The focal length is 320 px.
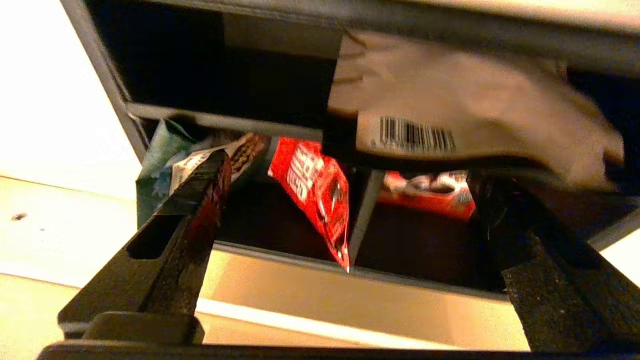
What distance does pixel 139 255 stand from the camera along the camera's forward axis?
0.243 ft

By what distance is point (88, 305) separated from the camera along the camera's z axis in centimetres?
6.0
